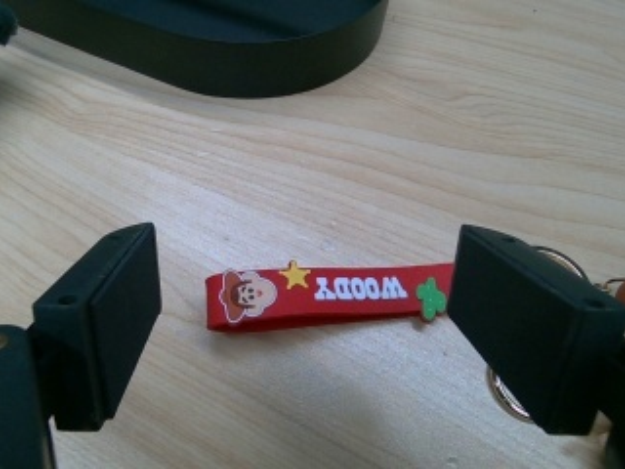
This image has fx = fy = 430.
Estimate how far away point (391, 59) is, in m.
0.22
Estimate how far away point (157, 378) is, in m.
0.13
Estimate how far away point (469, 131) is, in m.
0.19
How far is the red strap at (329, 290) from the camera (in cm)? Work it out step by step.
Physical size ≈ 1.8 cm
Opposite edges: (328, 268), (331, 322)
Apparent size = √((331 - 328)² + (322 - 268)²) = 54 px
Distance = focal length × physical size / apparent size = 430 × 1.8 / 54 = 14.3 cm
